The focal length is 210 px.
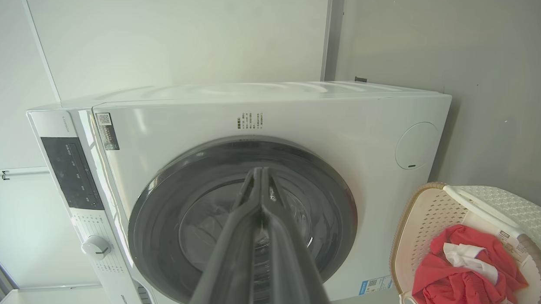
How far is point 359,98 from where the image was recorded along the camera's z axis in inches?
16.34

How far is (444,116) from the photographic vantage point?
1.489ft

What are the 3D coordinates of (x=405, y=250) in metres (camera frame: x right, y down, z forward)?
(0.293, 0.212, 0.439)

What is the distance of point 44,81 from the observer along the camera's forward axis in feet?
2.766

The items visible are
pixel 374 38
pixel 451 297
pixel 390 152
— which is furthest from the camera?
pixel 374 38

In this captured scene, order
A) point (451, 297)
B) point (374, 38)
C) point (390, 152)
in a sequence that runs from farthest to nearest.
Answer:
1. point (374, 38)
2. point (390, 152)
3. point (451, 297)

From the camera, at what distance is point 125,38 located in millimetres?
844

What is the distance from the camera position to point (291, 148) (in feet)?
1.334

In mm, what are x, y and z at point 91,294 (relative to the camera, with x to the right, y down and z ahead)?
(-1115, 880, 1213)

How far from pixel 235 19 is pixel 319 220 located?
32.51 inches

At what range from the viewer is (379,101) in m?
0.422

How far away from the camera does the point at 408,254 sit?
0.442 meters

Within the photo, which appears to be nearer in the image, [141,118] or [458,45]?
[141,118]

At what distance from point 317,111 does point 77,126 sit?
16.55 inches

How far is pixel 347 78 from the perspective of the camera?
3.015ft

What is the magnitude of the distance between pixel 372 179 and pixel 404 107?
164mm

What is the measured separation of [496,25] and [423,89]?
0.577ft

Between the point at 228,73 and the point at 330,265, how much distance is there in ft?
2.664

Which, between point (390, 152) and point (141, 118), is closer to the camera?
point (141, 118)

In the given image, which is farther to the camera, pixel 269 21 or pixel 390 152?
pixel 269 21

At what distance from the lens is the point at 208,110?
0.389 m

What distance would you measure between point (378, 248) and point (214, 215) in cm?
43.2

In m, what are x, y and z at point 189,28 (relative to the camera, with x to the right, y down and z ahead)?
(-0.317, -0.482, 0.864)
